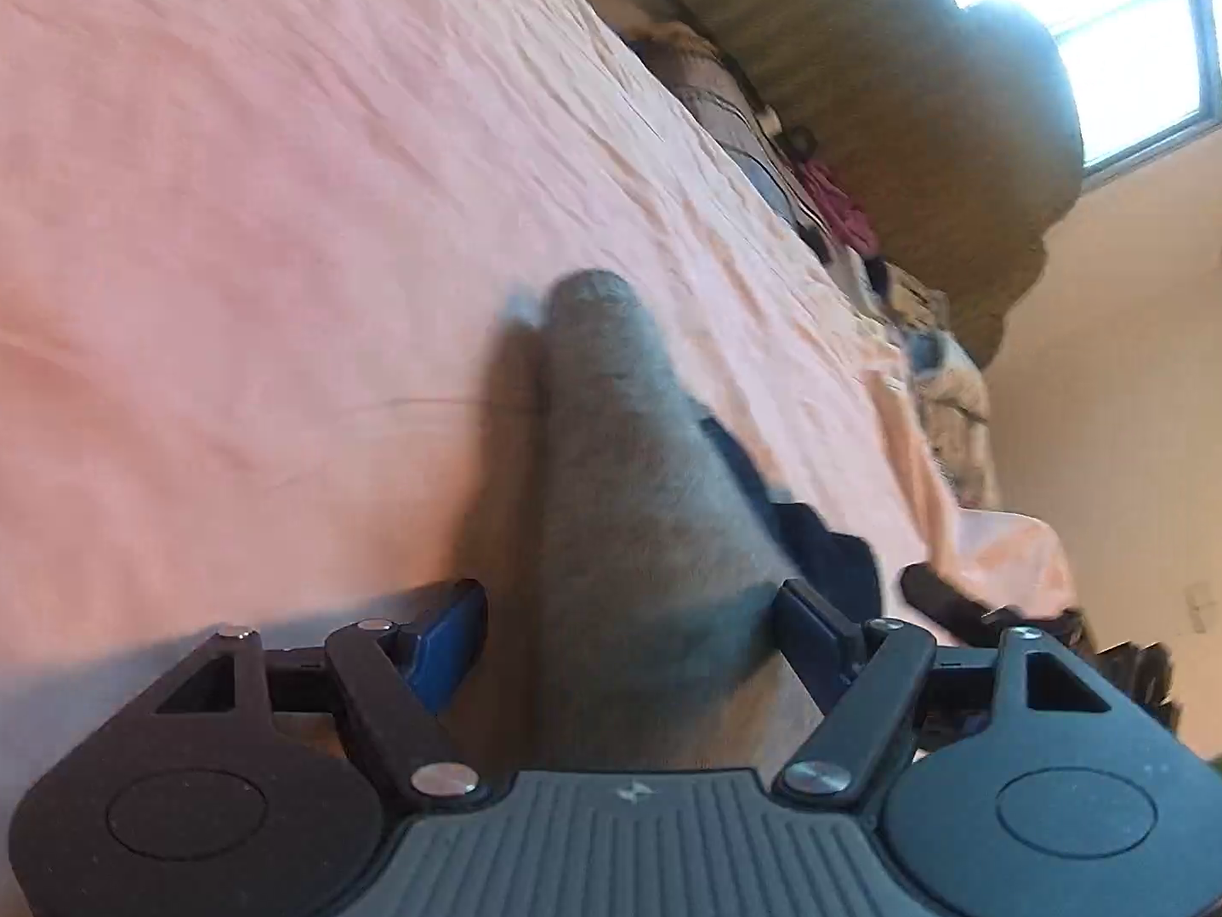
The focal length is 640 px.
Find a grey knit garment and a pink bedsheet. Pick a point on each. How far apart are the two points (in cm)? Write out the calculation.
Grey knit garment: pixel (662, 573), depth: about 13.2 cm
Pink bedsheet: pixel (289, 139), depth: about 14.8 cm
Difference across the image: about 15.5 cm
Depth difference = 14.8 - 13.2 = 1.6 cm
Total distance = sqrt(difference across the image^2 + depth difference^2) = sqrt(15.5^2 + 1.6^2) = 15.6 cm
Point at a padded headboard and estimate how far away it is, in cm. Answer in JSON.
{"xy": [940, 113], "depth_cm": 126.4}
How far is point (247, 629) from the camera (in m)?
0.093
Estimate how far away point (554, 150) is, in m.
0.281
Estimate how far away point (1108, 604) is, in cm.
160.6
